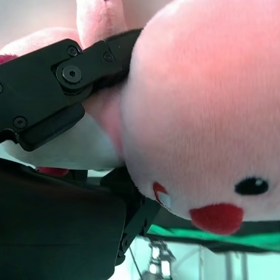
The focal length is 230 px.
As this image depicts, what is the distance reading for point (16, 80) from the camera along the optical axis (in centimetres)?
6.6

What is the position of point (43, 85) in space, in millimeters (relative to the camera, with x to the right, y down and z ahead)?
(-31, -17, 71)

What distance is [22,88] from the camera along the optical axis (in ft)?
0.220

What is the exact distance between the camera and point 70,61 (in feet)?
0.252

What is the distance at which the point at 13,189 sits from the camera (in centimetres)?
5.8

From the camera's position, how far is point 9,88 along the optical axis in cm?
6.5

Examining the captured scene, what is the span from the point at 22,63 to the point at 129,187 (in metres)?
0.069

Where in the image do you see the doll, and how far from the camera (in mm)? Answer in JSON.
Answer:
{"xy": [203, 111], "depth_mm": 72}

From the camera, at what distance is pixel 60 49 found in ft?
0.246

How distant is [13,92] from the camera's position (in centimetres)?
6.6

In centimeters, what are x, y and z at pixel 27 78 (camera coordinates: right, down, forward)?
(-3.4, -1.9, 6.8)

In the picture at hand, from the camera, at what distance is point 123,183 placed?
0.110 metres
